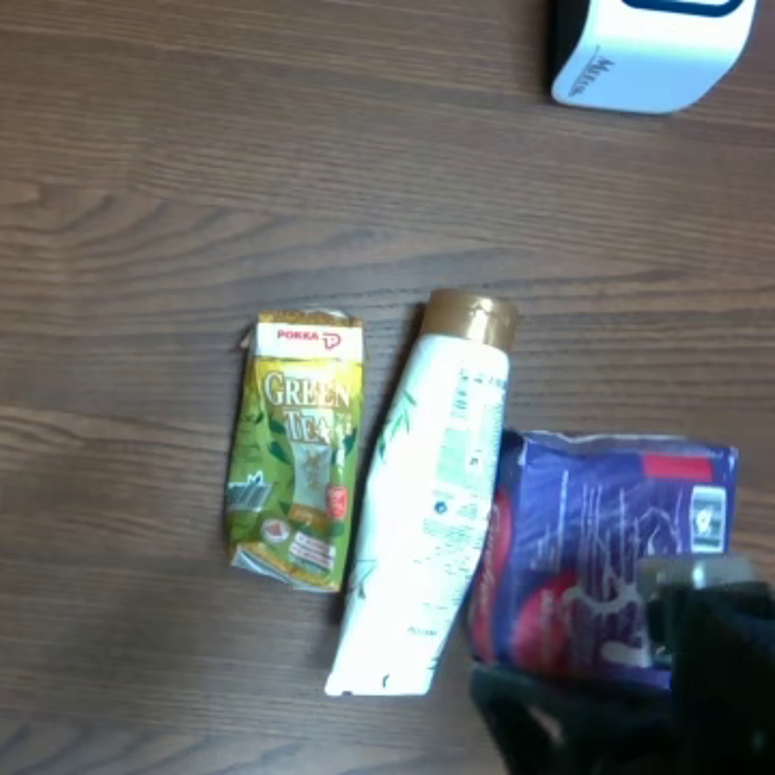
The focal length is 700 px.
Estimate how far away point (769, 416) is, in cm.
41.1
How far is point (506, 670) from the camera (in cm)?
33.1
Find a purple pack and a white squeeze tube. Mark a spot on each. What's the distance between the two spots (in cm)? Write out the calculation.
Purple pack: pixel (606, 498), depth ≈ 33.6 cm
White squeeze tube: pixel (429, 487), depth ≈ 35.0 cm
Offset across the image ≈ 8.3 cm
Depth offset = 35.0 - 33.6 = 1.4 cm
Distance = √(offset across the image² + depth offset²) = √(8.3² + 1.4²) = 8.4 cm
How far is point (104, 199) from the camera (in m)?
0.385
